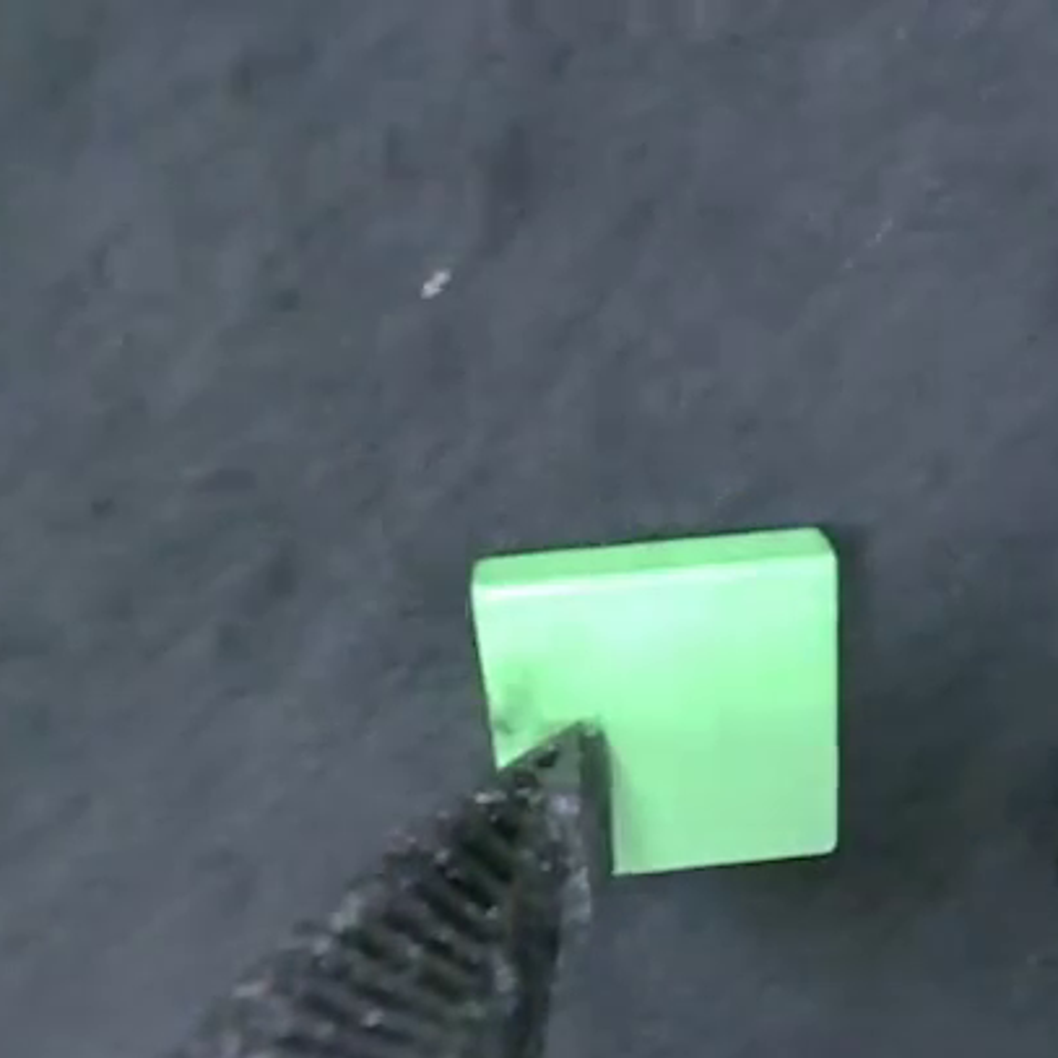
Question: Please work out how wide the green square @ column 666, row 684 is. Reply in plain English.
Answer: The true width of the green square @ column 666, row 684 is 35 mm.

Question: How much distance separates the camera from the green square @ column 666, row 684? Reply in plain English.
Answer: The green square @ column 666, row 684 sits 117 mm from the camera.

